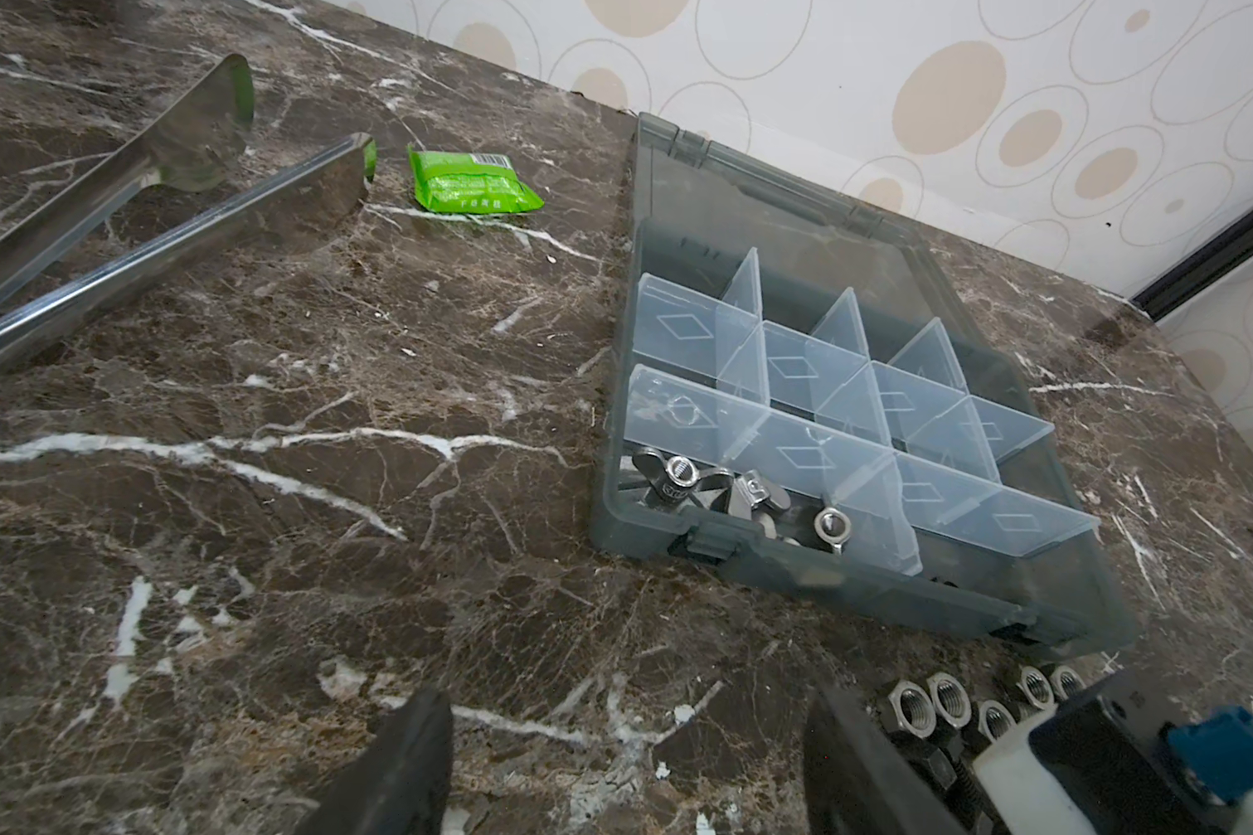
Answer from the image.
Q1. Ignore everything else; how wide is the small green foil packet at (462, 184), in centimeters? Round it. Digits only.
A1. 4

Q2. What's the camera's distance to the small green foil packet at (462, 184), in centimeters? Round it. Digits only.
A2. 36

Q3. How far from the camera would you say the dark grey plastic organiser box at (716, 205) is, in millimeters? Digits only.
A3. 486

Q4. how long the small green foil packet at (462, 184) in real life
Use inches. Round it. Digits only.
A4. 3

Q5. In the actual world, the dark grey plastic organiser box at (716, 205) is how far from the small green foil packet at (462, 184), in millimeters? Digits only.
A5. 225

